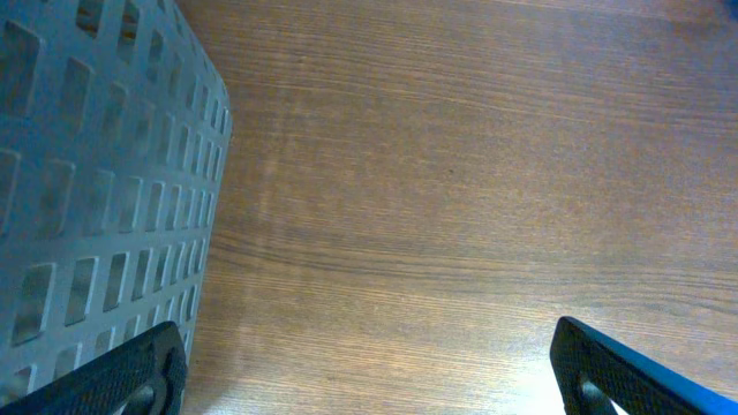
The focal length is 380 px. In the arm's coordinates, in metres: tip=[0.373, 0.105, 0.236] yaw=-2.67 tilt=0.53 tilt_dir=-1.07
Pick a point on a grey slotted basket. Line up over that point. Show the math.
Grey slotted basket: pixel (117, 117)
Spot straight below the gripper: (373, 265)
Error right in the picture ≈ -0.122 m
Error up in the picture ≈ 0.081 m
Picture right, in the arm's axes = (cos(yaw), sin(yaw)) = (cos(-2.67), sin(-2.67)) = (-0.891, -0.454)
Picture up, in the arm's axes = (-sin(yaw), cos(yaw)) = (0.454, -0.891)
Move = error right × picture right + error up × picture up = -0.122 × (-0.891, -0.454) + 0.081 × (0.454, -0.891) = (0.145, -0.017) m
Target = tip + move = (0.373, 0.105) + (0.145, -0.017) = (0.518, 0.088) m
Distance to move = √(0.145² + (-0.017)²) = 0.146 m
Lined up before moving (within 0.02 m)? 0.146 ≥ 0.02, so no
